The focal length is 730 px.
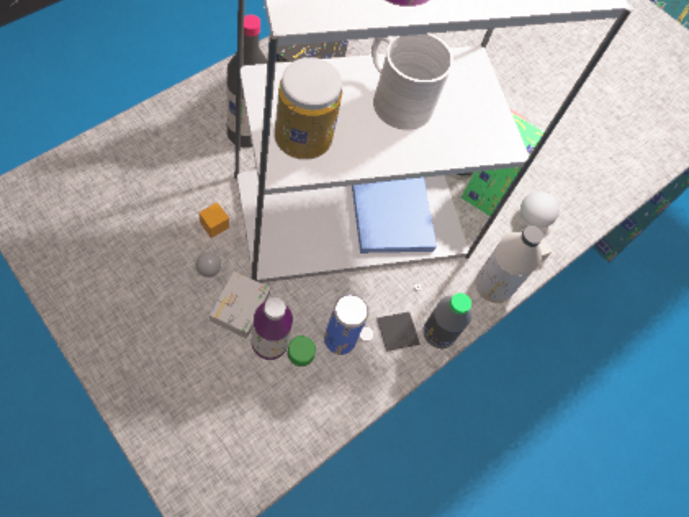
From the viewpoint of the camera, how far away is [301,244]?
4.192ft

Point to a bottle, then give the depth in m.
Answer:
(272,329), 1.095 m

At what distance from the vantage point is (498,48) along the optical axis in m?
1.563

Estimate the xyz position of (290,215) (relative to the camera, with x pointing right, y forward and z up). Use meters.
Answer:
(-0.097, 1.299, 0.077)

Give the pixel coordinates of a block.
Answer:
[213, 220]

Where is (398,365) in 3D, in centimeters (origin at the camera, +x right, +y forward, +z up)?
(8.5, 122.7, -17.1)

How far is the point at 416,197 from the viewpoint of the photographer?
1.328 m

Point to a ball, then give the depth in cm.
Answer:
(539, 210), 132.4 cm

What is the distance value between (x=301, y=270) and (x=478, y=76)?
0.432m

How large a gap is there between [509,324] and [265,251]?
3.694 ft

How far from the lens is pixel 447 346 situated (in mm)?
1241

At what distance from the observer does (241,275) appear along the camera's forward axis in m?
1.223

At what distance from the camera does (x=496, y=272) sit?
1.220 m

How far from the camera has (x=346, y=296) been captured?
111.9 centimetres

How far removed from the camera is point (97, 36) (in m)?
2.438

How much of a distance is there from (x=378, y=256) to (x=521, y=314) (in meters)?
1.036
